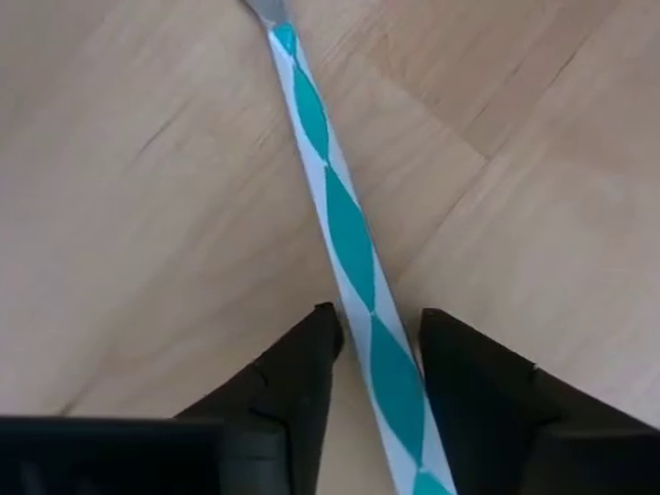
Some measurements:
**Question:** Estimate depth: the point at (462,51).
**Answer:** 10.9 centimetres

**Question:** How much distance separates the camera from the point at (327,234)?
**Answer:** 10.4 centimetres

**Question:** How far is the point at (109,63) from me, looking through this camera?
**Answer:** 10.1 centimetres

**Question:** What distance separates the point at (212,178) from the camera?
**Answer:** 10.3 centimetres

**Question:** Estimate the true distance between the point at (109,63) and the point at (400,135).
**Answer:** 7.0 centimetres

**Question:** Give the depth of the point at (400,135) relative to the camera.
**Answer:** 10.8 centimetres

